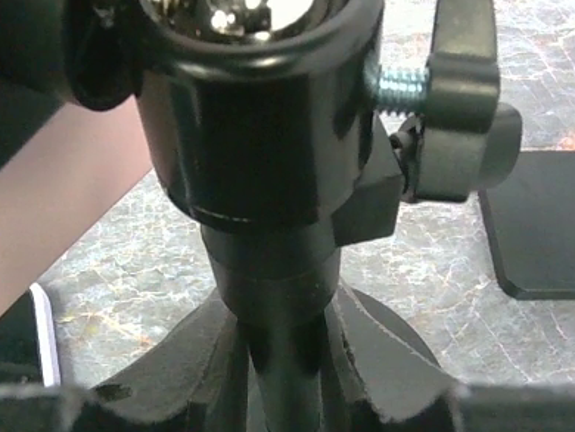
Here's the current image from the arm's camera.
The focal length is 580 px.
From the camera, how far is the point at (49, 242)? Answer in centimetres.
From where the picture was taken, the point at (49, 242) is about 9.5 centimetres away.
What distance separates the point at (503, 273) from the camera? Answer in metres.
Looking through the camera, the point at (503, 273) is about 0.231 metres away.
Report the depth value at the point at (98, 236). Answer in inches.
The camera sees the point at (98, 236) at a depth of 9.6 inches.
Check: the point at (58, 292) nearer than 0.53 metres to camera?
yes
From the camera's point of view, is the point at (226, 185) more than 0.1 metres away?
no
